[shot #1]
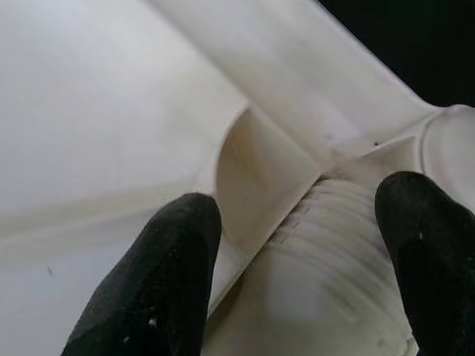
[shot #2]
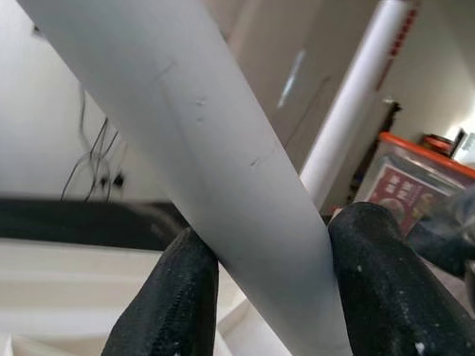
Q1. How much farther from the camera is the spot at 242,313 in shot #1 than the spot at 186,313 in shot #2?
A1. 4.1 centimetres.

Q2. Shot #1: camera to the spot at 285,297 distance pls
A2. 10.5 centimetres.

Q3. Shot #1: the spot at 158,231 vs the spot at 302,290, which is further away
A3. The spot at 302,290.

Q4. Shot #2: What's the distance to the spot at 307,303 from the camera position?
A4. 8.5 centimetres.

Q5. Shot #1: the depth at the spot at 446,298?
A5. 6.6 centimetres.

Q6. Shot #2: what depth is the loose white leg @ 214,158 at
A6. 7.0 centimetres.

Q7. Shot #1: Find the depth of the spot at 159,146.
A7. 12.2 centimetres.

